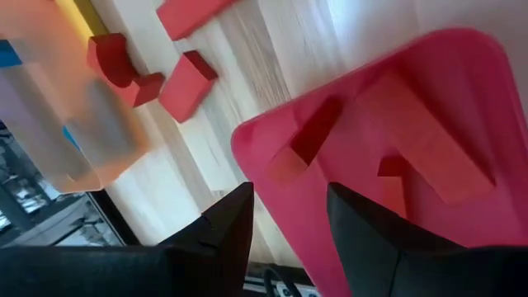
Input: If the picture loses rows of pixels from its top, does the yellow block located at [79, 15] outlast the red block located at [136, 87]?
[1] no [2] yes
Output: 1
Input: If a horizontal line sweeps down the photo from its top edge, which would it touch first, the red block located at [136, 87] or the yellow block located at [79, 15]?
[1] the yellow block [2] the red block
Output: 1
